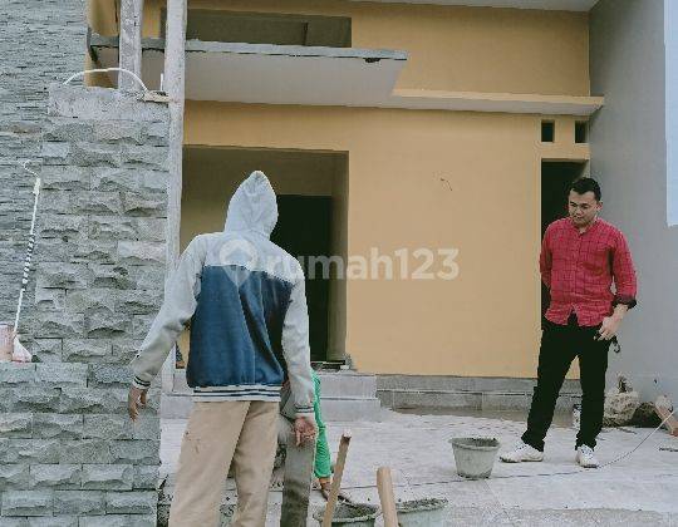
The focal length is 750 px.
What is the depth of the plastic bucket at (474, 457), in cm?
454.7
